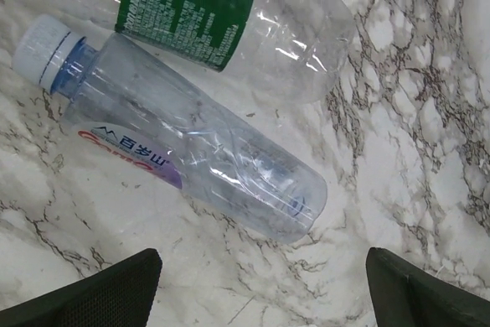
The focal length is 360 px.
1. If the camera image were accidentally flipped horizontally once, which side of the gripper would the white-capped bottle located at (188, 151) be on, left or right?
a) right
b) left
a) right
2. If the picture were mirrored top-to-bottom, would the white-capped bottle located at (188, 151) then sit nearer the top edge than the green-labelled bottle located at (255, 29)?
a) no
b) yes
b) yes
3. Using top-left origin pixel coordinates, which of the white-capped bottle located at (188, 151) or the green-labelled bottle located at (255, 29) has the minimum vertical coordinate?
a) the white-capped bottle
b) the green-labelled bottle
b) the green-labelled bottle
